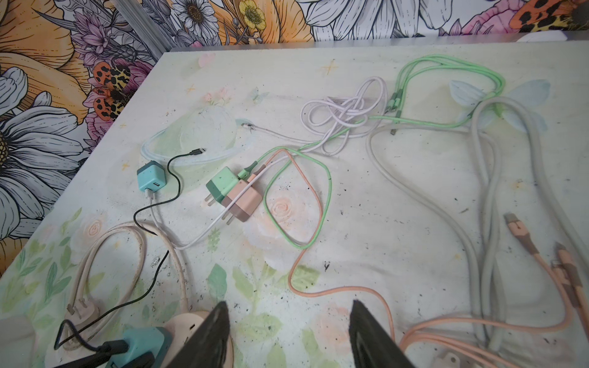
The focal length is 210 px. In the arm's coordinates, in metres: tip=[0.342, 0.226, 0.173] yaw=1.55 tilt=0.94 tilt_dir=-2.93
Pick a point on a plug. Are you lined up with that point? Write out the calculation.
Plug: pixel (152, 173)
Where the gripper would land if lowered vertically: (330, 303)
Error right in the image: about -0.298 m
Error up in the image: about 0.200 m
Image right, in the arm's axes = (cos(yaw), sin(yaw)) = (cos(1.55), sin(1.55)) = (0.021, 1.000)
Image up, in the arm's axes = (-sin(yaw), cos(yaw)) = (-1.000, 0.021)
Move = error right * image right + error up * image up = -0.298 * (0.021, 1.000) + 0.200 * (-1.000, 0.021) = (-0.206, -0.294) m
New position = tip + move = (0.342, 0.226) + (-0.206, -0.294) = (0.136, -0.068) m
Distance to move = sqrt((-0.206)^2 + (-0.294)^2) = 0.359 m
Lined up (within 0.02 m)? 0.359 >= 0.02, so no
